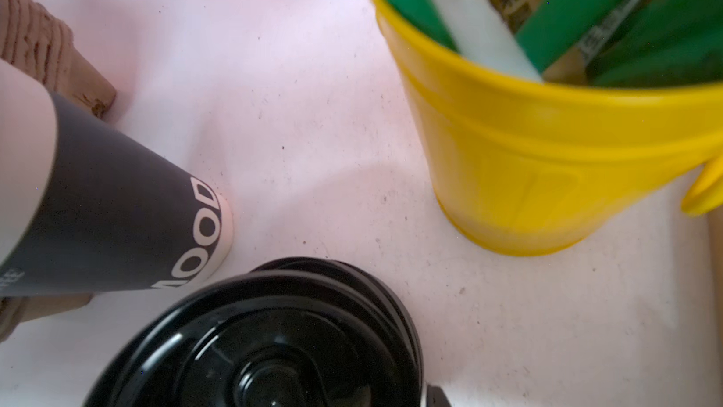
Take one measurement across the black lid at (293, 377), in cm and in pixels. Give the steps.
Physical size ≈ 10.2 cm
Edges: (99, 379), (421, 377)
Apparent size = √((421 − 99)² + (379 − 377)²) = 322 px
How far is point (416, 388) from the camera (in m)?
0.10
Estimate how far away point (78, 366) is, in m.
0.20
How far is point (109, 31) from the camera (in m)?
0.28
